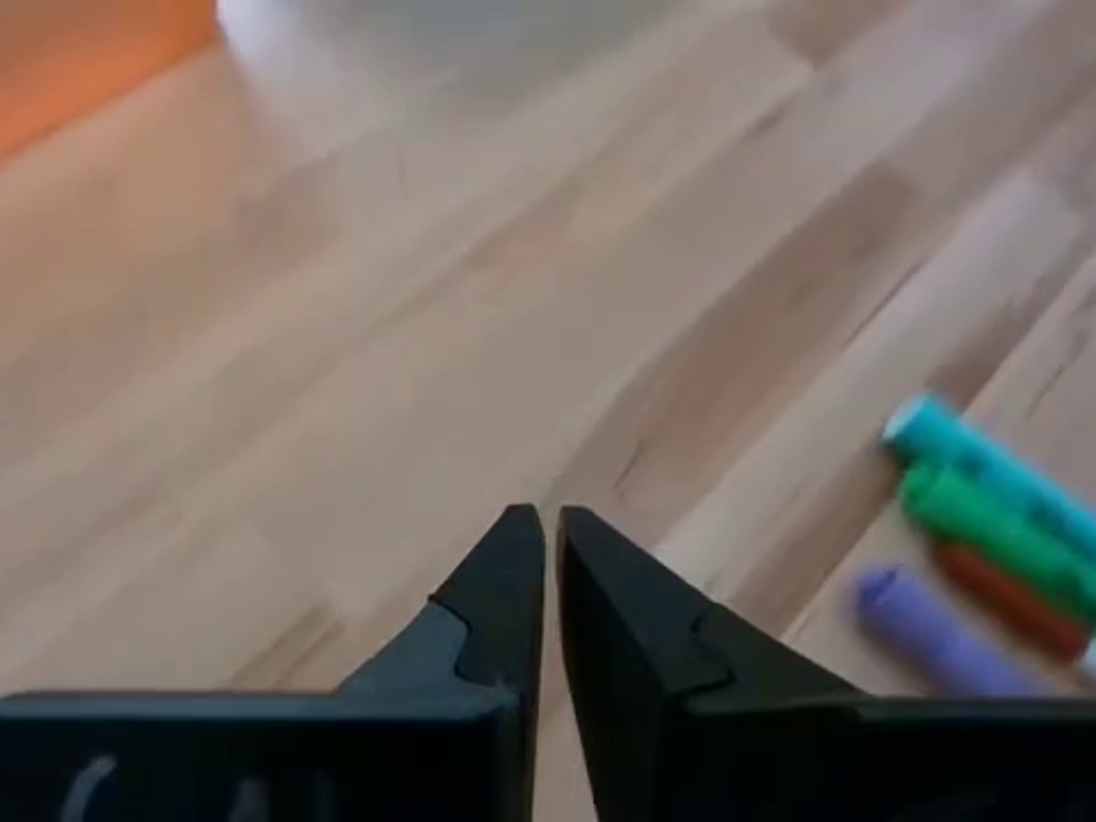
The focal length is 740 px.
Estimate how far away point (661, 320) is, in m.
0.26
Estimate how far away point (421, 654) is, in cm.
6.3
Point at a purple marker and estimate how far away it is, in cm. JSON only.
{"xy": [907, 615], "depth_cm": 21.7}
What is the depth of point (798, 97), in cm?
31.3
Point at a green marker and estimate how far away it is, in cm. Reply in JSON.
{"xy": [948, 503], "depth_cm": 23.2}
